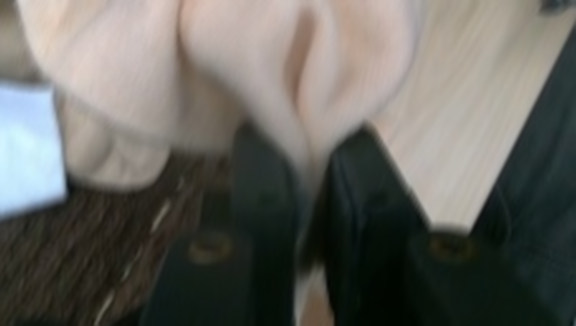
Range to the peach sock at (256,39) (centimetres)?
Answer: 8.5 cm
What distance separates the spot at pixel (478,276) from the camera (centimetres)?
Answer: 6.7 cm
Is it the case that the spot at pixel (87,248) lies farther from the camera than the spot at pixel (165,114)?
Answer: yes
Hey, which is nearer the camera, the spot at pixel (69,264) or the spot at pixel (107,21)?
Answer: the spot at pixel (107,21)
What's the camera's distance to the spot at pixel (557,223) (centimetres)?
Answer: 46.8 cm
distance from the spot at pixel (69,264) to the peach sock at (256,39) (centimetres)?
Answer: 22.0 cm
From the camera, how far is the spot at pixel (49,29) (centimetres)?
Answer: 8.6 cm
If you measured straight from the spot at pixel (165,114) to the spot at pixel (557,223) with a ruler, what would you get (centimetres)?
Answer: 44.9 cm
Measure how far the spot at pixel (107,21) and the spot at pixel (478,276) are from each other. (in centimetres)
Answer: 6.5 cm
